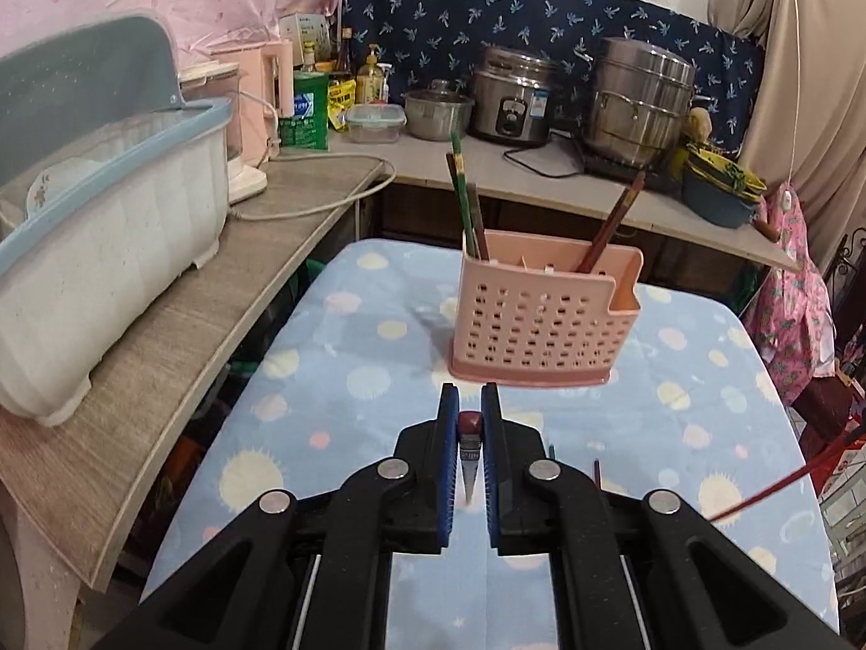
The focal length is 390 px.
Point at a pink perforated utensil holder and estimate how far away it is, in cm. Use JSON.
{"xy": [541, 319], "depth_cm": 35.6}
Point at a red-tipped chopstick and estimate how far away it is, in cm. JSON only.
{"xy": [470, 455], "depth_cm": 11.6}
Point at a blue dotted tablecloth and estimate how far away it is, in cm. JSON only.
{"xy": [355, 401], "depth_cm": 36.3}
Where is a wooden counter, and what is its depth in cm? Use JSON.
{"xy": [173, 338], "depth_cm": 30.0}
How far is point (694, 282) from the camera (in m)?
0.935
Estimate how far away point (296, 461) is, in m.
0.298
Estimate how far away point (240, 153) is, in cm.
55.4
